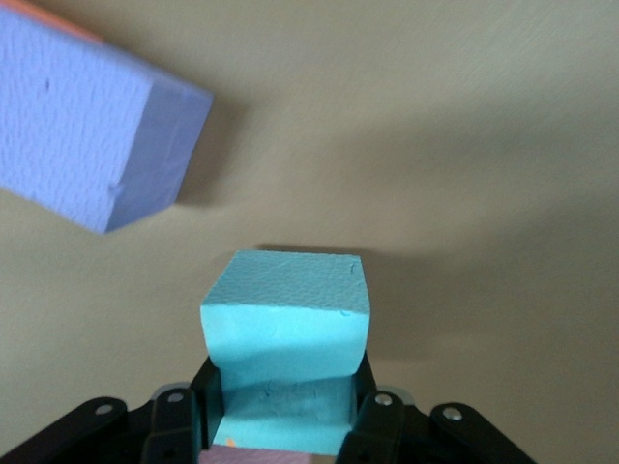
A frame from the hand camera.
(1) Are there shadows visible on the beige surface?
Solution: Yes, shadows are visible on the surface.
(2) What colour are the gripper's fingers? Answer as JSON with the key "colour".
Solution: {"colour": "black"}
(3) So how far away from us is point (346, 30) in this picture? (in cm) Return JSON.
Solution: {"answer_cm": 17.0}
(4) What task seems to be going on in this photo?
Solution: A gripper seems to be picking up or placing a block.
